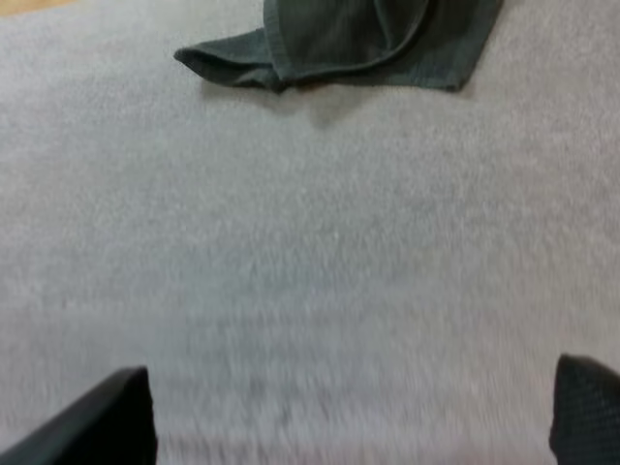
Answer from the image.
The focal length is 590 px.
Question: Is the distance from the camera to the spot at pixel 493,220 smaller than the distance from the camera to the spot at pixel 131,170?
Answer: yes

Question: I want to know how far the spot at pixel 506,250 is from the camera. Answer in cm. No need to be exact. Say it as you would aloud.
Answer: thirty-three centimetres

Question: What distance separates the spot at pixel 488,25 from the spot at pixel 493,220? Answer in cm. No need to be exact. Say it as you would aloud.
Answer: fifteen centimetres

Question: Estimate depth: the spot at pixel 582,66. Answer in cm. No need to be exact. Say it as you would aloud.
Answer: thirty-eight centimetres

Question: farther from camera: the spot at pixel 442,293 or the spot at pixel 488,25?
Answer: the spot at pixel 488,25

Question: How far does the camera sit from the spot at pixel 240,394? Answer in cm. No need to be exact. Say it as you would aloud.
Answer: thirty-three centimetres

